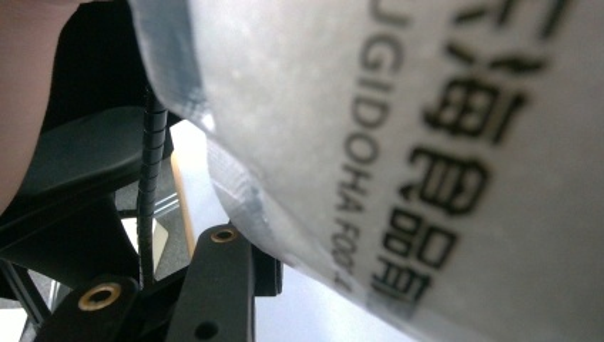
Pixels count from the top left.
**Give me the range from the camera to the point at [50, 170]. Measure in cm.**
21.1

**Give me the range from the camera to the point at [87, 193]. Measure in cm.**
21.2

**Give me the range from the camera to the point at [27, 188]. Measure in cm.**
19.8

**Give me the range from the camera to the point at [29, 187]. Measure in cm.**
19.8

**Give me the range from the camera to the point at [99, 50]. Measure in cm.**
25.6

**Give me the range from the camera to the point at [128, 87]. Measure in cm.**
27.6

